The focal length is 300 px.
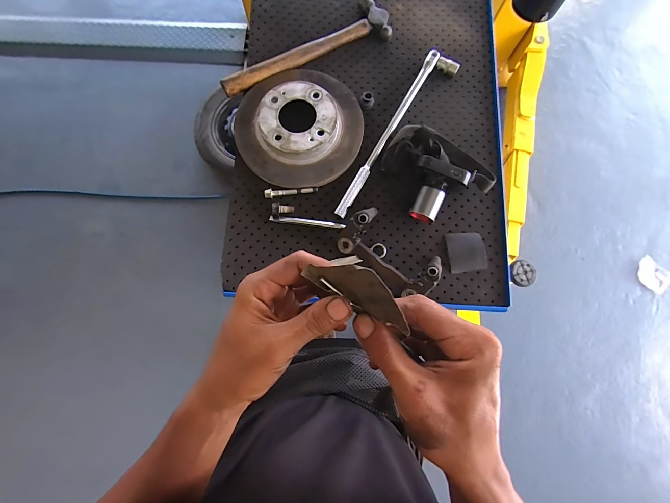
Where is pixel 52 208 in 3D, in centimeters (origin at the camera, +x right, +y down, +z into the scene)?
(-131.7, -19.8, 141.2)

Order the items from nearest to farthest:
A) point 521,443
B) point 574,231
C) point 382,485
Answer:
point 382,485 < point 521,443 < point 574,231

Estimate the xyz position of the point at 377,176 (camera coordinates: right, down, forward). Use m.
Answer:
(0.074, -0.130, 0.528)

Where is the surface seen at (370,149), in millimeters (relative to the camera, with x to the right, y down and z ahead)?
(64, -185, 548)

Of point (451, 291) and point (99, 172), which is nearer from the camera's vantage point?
point (451, 291)

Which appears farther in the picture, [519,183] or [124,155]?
[124,155]

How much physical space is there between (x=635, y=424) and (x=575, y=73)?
1.87 meters

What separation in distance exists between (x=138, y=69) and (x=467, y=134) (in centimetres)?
195.2

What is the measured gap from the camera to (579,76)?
5.914 feet

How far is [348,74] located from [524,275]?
1133 millimetres

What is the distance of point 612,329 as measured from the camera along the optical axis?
148.6 centimetres

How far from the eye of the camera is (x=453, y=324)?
208mm

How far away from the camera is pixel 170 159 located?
163.4 centimetres

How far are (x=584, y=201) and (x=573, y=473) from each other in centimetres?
132.4

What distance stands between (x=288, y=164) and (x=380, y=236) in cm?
20.3

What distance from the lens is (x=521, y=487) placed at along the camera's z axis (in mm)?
1381

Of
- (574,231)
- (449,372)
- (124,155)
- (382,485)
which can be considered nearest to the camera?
(449,372)

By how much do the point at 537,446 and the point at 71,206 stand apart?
7.996 feet

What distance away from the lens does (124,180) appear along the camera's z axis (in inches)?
69.20

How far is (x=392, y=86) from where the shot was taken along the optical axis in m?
0.57

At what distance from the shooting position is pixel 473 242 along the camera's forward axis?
501 mm

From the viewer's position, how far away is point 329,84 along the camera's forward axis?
0.57 m

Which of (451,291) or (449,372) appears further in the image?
(451,291)
